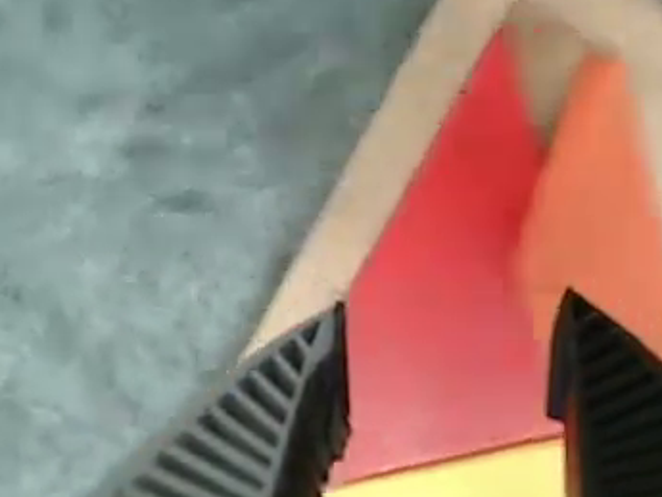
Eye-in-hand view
| estimated depth of pixel [651, 283] | 13 centimetres |
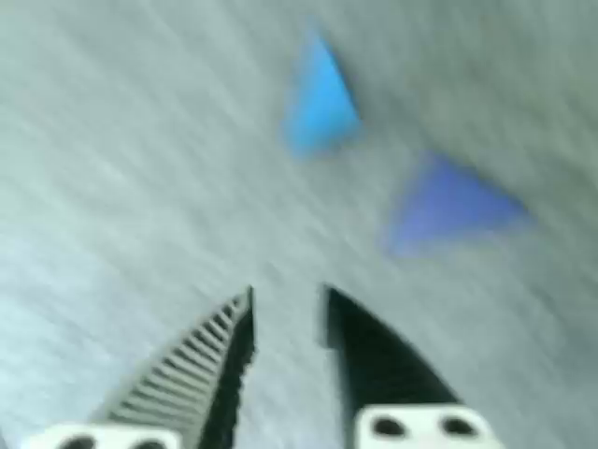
| estimated depth of pixel [396, 46] | 17 centimetres |
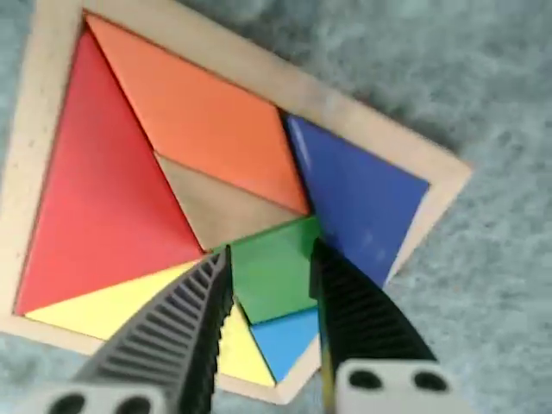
| estimated depth of pixel [195, 330] | 9 centimetres |
